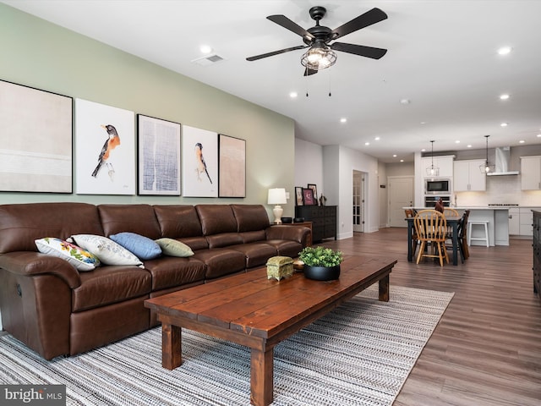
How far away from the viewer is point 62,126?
3119mm

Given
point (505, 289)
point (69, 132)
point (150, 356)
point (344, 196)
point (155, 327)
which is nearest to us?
point (150, 356)

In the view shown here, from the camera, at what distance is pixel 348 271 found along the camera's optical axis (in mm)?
2850

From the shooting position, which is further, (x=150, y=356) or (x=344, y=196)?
(x=344, y=196)

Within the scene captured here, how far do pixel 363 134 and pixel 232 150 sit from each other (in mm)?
4092

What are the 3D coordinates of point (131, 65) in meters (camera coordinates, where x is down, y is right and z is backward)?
(-1.56, -1.58, -3.74)

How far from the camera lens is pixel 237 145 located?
519 cm

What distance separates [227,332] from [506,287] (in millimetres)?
3780

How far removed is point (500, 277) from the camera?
4.46 metres

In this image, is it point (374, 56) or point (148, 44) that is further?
point (148, 44)

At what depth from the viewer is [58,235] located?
8.80ft

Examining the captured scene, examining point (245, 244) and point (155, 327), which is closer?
point (155, 327)

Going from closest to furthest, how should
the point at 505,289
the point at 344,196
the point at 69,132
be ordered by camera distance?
the point at 69,132, the point at 505,289, the point at 344,196

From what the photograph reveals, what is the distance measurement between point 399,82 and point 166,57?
122 inches

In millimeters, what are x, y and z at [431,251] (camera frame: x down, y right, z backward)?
(932, 3089, -6328)

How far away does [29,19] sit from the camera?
9.61ft

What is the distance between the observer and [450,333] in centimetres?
256

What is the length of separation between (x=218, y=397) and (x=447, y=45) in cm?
387

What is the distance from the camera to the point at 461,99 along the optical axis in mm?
5281

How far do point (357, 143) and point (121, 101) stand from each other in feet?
22.6

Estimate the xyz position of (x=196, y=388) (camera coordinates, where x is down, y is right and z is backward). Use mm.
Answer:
(1004, -400, -1784)

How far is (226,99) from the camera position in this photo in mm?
5027

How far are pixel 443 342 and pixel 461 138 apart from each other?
7508 millimetres
